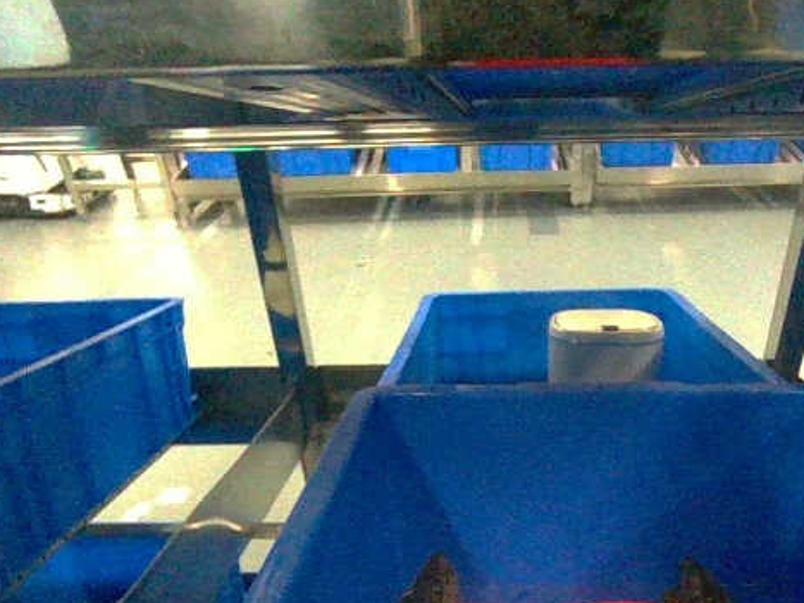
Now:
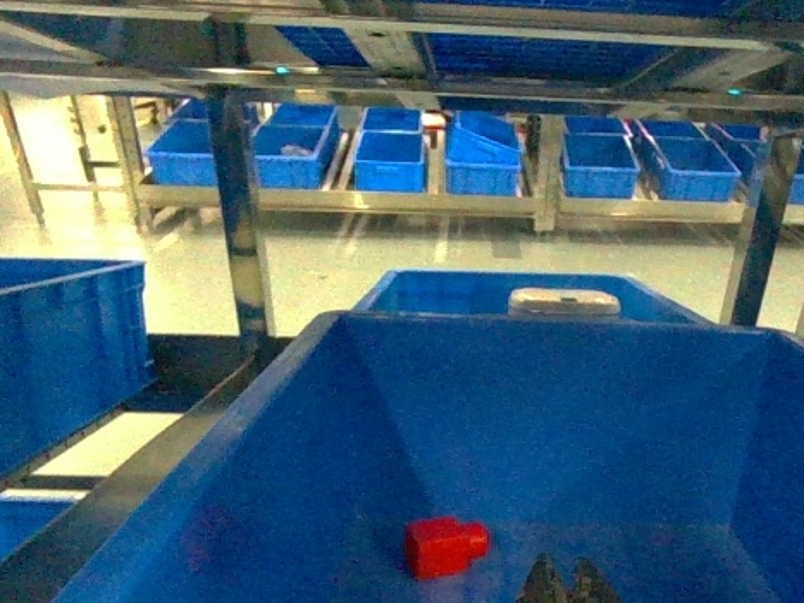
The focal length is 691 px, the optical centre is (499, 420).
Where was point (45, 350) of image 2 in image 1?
[93, 410]
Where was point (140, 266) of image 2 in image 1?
[179, 303]
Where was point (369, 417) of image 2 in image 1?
[411, 494]
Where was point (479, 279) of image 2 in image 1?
[517, 300]
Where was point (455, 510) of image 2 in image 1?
[501, 576]
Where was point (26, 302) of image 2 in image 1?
[71, 367]
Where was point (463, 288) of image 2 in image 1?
[501, 310]
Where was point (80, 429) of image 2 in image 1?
[132, 477]
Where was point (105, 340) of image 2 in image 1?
[150, 386]
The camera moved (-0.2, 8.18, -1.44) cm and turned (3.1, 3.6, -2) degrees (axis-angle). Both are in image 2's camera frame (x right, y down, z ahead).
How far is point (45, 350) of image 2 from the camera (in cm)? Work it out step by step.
Same point in image 1: (93, 410)
Lens distortion: small
Without the rotation = (93, 410) rotated by (-3.1, -3.6, 2) degrees = (32, 432)
Shift in y = 432 - 350 = 82 px
Pixels from centre = 432 - 420 = 12 px
Depth = (focal length * move down - pixels from centre * move ahead) / shift = (691 * 8.18 - 12 * (-1.44)) / 82 = (5652.38 - (-17.28)) / 82 = 5669.66 / 82 = 69.1 cm
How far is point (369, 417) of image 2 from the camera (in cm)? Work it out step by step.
Same point in image 1: (411, 494)
Lens distortion: small
Without the rotation = (411, 494) rotated by (-3.1, -3.6, 2) degrees = (362, 529)
Shift in y = 529 - 417 = 112 px
Pixels from centre = 529 - 420 = 109 px
Depth = (focal length * move down - pixels from centre * move ahead) / shift = (691 * 8.18 - 109 * (-1.44)) / 112 = (5652.38 - (-156.96)) / 112 = 5809.34 / 112 = 51.9 cm
